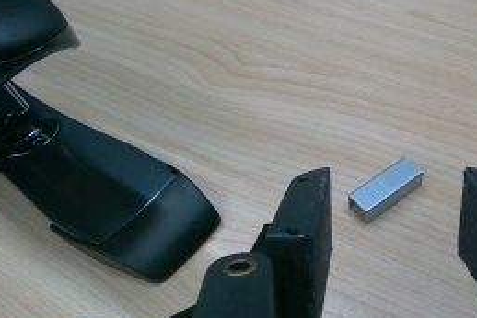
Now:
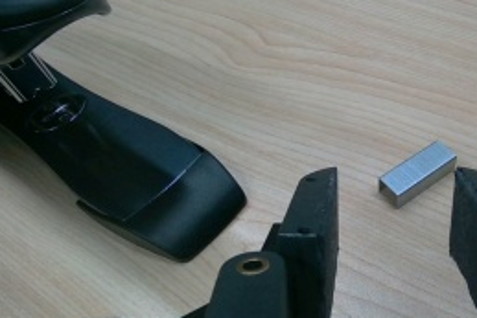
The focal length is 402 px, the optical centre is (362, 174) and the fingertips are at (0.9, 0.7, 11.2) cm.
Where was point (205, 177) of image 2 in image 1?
[179, 198]
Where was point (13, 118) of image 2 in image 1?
out of view
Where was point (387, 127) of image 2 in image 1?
[357, 145]
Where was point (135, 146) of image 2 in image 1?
[108, 168]
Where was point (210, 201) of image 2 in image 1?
[184, 221]
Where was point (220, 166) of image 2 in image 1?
[193, 186]
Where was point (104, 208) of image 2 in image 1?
[77, 232]
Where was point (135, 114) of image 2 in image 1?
[108, 137]
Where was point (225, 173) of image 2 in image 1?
[199, 194]
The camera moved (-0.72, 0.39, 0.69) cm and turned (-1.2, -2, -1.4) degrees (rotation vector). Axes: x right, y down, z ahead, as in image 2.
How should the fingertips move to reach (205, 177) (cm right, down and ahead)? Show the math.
Same point in image 1: (179, 198)
Lens distortion: small
Corrected for the turn = (179, 198) rotated by (1.2, 2, 1.4) degrees = (195, 185)
Shift in x = 195 − 205 = -10 px
Pixels from centre = 195 − 362 = -167 px
Depth = (focal length × move right − pixels from centre × move ahead) ÷ shift = (402 × (-0.72) − (-167) × 0.69) ÷ (-10) = (-289.44 − (-115.23)) ÷ (-10) = -174.21 ÷ (-10) = 17.4 cm
Right of the camera = (x − centre x) × depth ÷ focal length = (205 − 362) × 17.4 ÷ 402 = -6.8 cm
Down from the camera = (y − centre y) × depth ÷ focal length = (177 − 174) × 17.4 ÷ 402 = 0.1 cm
From the fingertips = (right, down, depth) − fingertips = (-6.8, 0.1, 17.4) − (0.9, 0.7, 11.2) = (-7.7, -0.6, 6.2) cm
Between the fingers? no
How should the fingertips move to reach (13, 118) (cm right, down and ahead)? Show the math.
Same point in image 1: out of view, so can't triangulate
Depth by eye ≈ 19.4 cm
Right of the camera ≈ -17.0 cm
Down from the camera ≈ -2.7 cm
From the fingertips = (right, down, depth) − fingertips = (-17.0, -2.7, 19.4) − (0.9, 0.7, 11.2) = (-17.9, -3.4, 8.2) cm
Between the fingers? no
